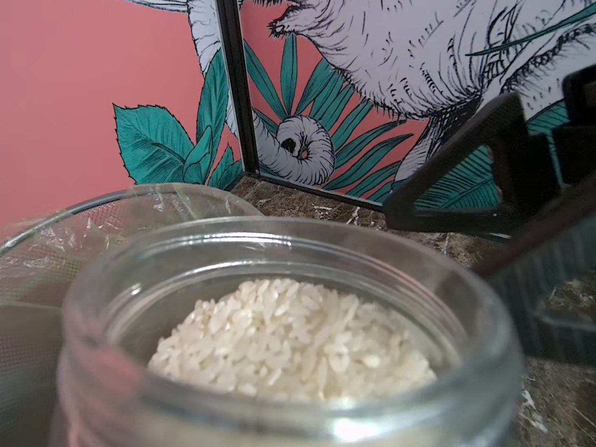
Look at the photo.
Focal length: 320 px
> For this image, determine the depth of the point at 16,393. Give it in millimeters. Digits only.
238
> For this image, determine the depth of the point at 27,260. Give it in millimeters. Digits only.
245
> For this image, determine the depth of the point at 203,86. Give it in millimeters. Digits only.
656
